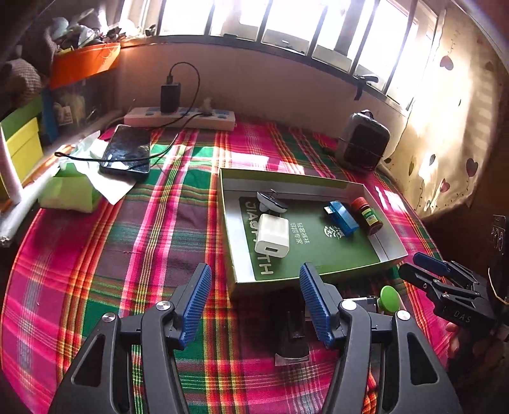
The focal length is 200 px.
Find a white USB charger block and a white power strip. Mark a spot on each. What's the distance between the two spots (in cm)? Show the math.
White USB charger block: pixel (273, 240), depth ≈ 19.2 cm
White power strip: pixel (140, 117), depth ≈ 33.3 cm
Gap across the image ≈ 35.7 cm
Depth gap = 33.3 - 19.2 = 14.1 cm
Distance = √(gap across the image² + depth gap²) = √(35.7² + 14.1²) = 38.4 cm
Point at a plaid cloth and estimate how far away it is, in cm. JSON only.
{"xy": [121, 258], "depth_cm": 16.0}
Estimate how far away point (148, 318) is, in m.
0.064
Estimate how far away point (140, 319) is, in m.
0.068
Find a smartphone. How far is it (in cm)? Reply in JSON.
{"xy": [129, 143], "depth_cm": 26.1}
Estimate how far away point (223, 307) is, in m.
0.156
